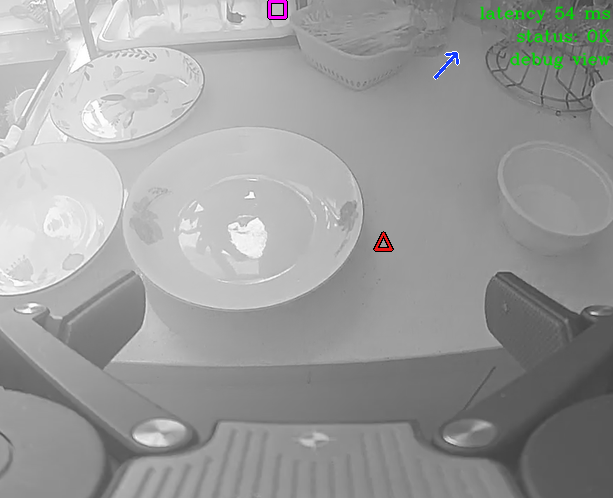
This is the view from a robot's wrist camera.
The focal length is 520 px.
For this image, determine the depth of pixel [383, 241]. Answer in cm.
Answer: 45.9
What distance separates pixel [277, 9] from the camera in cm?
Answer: 67.3
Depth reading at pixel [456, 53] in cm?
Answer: 64.4
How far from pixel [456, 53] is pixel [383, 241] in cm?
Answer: 33.8
